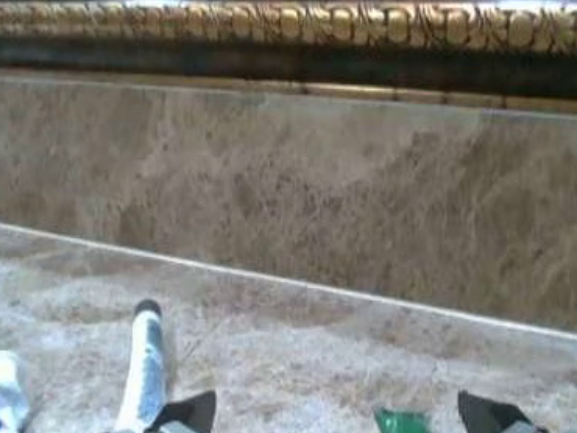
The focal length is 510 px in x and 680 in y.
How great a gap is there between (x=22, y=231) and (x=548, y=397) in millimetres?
511

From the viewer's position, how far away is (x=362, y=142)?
0.384 metres

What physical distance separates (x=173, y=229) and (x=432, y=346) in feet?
0.811

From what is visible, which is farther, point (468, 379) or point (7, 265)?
point (7, 265)

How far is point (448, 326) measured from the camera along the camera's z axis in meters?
0.379

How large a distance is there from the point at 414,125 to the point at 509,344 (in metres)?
0.138

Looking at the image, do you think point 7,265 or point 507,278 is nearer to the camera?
point 507,278

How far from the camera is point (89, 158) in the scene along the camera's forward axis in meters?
0.492

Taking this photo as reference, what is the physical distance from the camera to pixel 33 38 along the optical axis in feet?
1.530

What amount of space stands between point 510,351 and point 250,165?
229 mm

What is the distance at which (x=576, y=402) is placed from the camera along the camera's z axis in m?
0.310

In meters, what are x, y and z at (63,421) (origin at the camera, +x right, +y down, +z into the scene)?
(-0.145, 0.099, 0.328)

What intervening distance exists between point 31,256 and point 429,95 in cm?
39.3

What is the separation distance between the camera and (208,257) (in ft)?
1.535

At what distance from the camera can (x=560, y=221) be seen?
34.3 centimetres

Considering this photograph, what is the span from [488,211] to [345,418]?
15.4cm

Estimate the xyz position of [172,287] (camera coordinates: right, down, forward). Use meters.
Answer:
(-0.101, 0.047, 0.446)

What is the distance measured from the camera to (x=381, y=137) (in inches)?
14.88

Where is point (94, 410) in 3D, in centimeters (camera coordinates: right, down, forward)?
(-12.7, 9.6, 33.3)

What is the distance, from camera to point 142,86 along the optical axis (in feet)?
1.471
